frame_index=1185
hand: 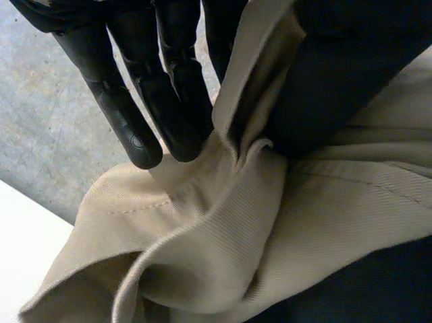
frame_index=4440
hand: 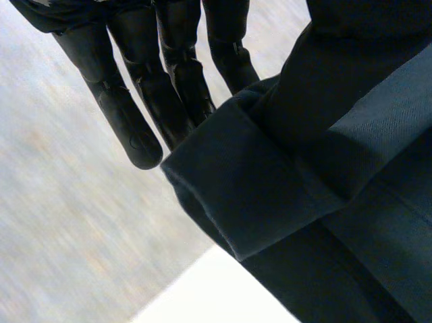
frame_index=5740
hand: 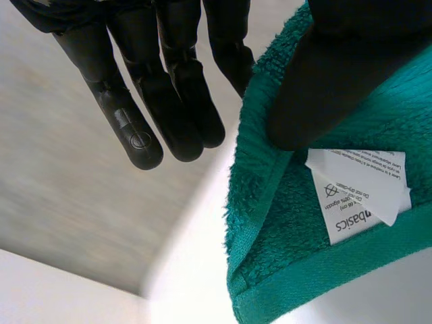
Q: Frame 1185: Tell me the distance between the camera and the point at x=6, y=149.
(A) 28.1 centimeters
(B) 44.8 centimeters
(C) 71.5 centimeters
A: (B) 44.8 centimeters
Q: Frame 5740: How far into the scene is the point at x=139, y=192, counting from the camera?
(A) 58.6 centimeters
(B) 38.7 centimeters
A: (A) 58.6 centimeters
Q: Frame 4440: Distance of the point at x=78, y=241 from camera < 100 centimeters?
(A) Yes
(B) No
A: (A) Yes
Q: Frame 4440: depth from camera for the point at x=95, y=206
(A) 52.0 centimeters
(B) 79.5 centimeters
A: (A) 52.0 centimeters
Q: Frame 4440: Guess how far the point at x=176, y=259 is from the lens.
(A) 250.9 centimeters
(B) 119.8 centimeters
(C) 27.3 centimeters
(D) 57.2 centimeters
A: (D) 57.2 centimeters
